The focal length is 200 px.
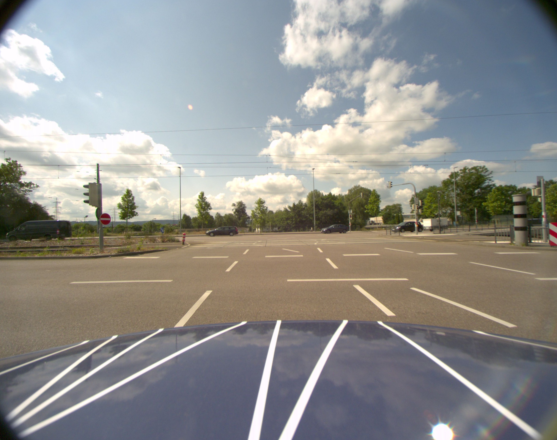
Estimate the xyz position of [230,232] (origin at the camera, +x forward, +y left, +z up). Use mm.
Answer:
(29343, 7247, -1849)

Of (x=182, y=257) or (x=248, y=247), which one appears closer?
(x=182, y=257)

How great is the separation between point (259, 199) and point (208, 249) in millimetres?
27790

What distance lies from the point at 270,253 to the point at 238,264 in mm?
2771

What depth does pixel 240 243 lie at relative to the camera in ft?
51.3

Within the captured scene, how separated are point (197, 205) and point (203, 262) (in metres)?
32.4

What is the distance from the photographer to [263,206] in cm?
3880

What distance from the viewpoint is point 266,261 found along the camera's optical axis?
7745 mm

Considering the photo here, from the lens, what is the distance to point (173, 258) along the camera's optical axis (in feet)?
29.2

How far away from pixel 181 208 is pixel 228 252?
97.8ft

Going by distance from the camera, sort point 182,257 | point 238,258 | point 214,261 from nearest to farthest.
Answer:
point 214,261
point 238,258
point 182,257

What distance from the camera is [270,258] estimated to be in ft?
27.9

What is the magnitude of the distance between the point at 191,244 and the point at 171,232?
7.27 m

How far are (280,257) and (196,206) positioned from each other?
107ft

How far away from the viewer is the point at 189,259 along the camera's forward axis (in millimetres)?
8572

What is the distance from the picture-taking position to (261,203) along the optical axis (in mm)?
38507

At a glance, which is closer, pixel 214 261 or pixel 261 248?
pixel 214 261

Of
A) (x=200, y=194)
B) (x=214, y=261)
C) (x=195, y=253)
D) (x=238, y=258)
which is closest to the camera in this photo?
(x=214, y=261)

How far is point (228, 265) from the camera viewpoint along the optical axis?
7327 millimetres

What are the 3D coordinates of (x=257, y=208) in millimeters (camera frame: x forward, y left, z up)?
(38510, 4167, 2170)

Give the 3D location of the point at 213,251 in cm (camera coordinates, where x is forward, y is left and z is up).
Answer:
(1084, 359, -173)

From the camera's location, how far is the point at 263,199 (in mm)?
38637

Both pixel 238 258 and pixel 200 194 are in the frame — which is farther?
pixel 200 194
